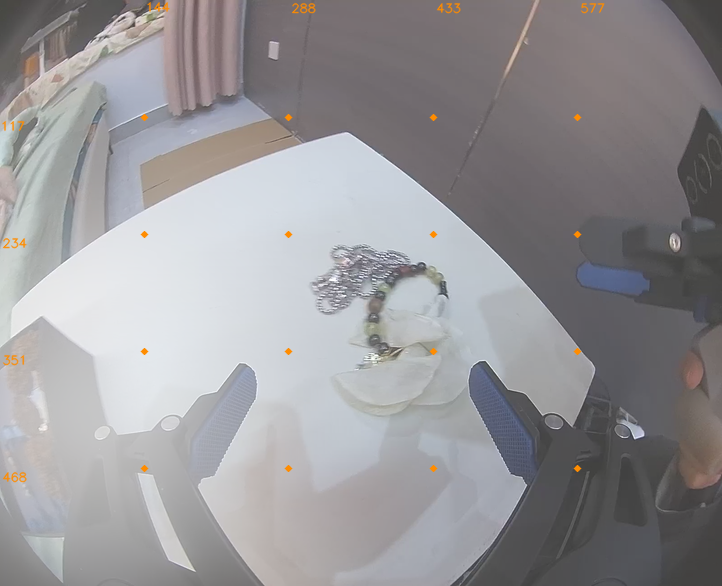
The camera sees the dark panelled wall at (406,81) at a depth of 55 cm.
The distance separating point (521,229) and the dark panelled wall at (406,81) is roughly 46 cm.
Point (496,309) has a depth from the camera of 20 cm.
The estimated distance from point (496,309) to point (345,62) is 85 cm.
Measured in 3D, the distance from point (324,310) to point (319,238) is 6 cm.
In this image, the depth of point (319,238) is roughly 21 cm.
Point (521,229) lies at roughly 53 cm from the camera.
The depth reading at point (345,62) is 64 cm.
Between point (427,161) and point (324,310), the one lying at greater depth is point (427,161).
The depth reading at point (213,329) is 15 cm.
